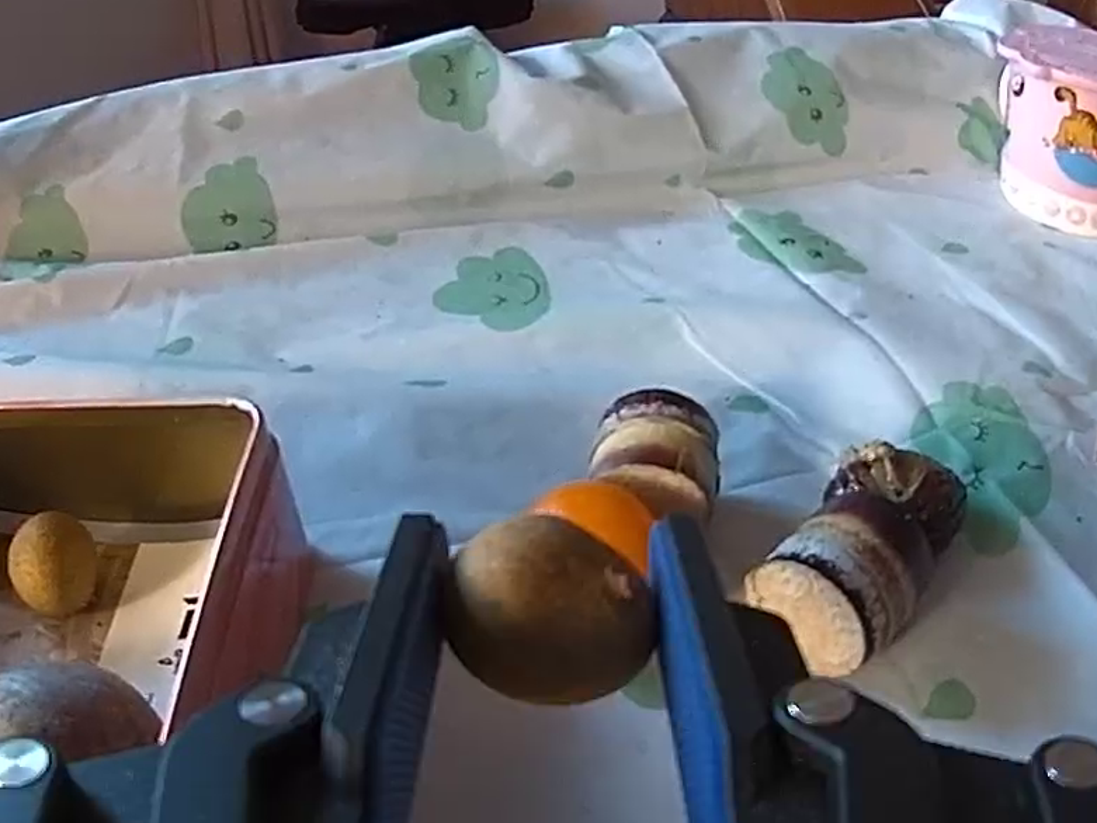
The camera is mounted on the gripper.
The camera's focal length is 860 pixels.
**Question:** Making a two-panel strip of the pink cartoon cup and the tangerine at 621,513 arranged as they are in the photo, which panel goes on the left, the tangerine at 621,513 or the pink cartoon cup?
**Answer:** The tangerine.

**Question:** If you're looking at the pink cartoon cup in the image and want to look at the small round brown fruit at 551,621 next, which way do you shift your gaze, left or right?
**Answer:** Left.

